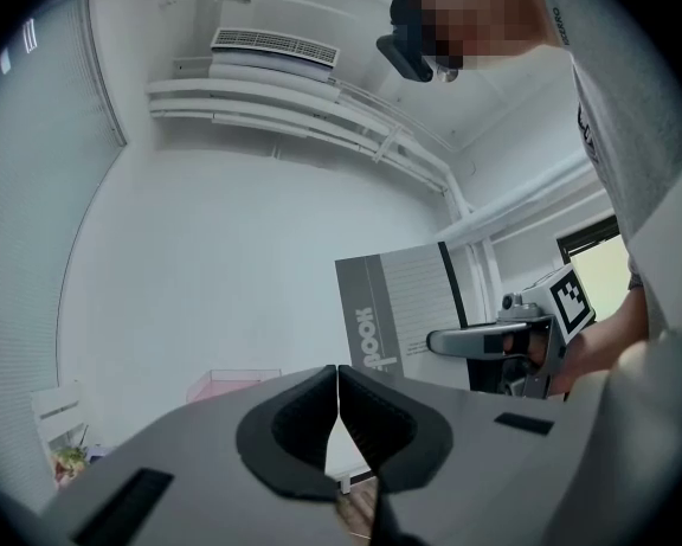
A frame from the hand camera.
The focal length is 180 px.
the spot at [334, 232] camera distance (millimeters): 1299
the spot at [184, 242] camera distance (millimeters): 841
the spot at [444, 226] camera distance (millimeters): 1875
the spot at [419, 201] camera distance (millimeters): 1953
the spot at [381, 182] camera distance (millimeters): 1762
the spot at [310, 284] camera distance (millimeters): 1095
